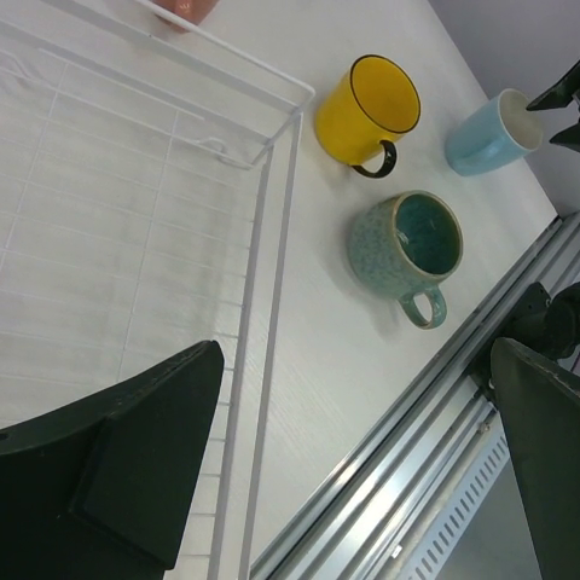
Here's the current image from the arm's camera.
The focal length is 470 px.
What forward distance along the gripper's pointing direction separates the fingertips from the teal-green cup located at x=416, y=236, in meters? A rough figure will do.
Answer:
Approx. 0.31 m.
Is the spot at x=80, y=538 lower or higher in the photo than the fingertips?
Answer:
In the photo, the spot at x=80, y=538 appears lower than the fingertips.
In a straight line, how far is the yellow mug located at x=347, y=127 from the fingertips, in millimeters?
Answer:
Something like 382 mm.
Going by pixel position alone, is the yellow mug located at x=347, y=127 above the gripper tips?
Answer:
Yes.
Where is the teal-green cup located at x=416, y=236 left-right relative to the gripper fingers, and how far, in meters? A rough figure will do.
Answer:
Estimate: 0.07 m to the right.
